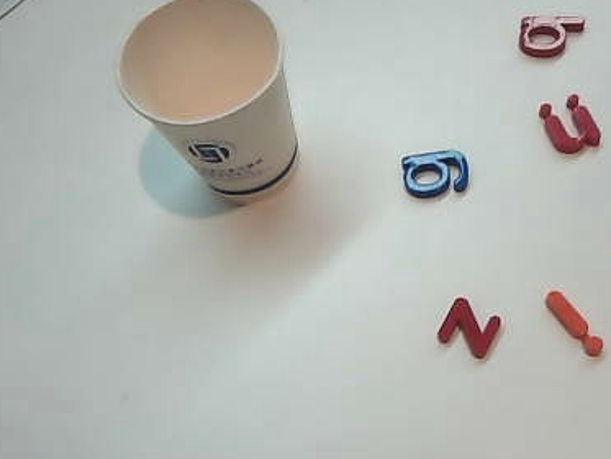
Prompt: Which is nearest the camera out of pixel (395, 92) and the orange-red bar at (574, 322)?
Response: The orange-red bar at (574, 322) is nearer the lens.

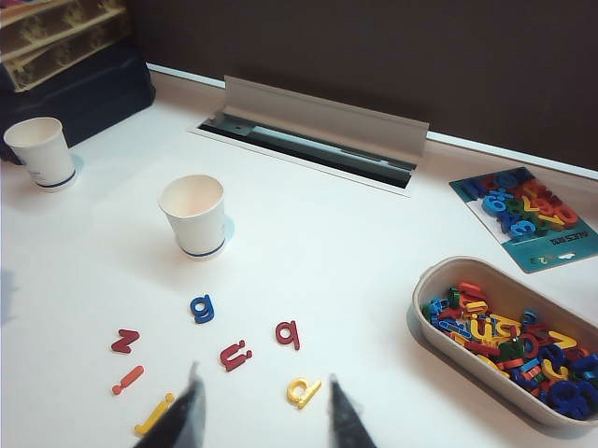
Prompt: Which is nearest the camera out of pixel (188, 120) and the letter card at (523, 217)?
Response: The letter card at (523, 217) is nearer the lens.

